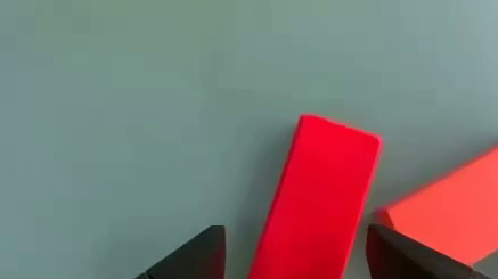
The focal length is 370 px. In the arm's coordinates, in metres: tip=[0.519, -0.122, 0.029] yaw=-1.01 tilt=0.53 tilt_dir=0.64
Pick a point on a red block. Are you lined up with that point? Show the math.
Red block: at (309, 234)
Going straight down, the gripper lands at: (306, 246)
Error right in the picture ≈ 0.001 m
Error up in the picture ≈ 0.004 m
Picture right, in the arm's axes = (cos(yaw), sin(yaw)) = (cos(-1.01), sin(-1.01)) = (0.532, -0.847)
Picture up, in the arm's axes = (-sin(yaw), cos(yaw)) = (0.847, 0.532)
Move = error right · picture right + error up · picture up = 0.001 · (0.532, -0.847) + 0.004 · (0.847, 0.532) = (0.004, 0.001) m
New position = tip + move = (0.519, -0.122) + (0.004, 0.001) = (0.523, -0.121) m
Length of the move = √(0.004² + 0.001²) = 0.004 m
Lined up (within 0.02 m)? 0.004 < 0.02, so yes
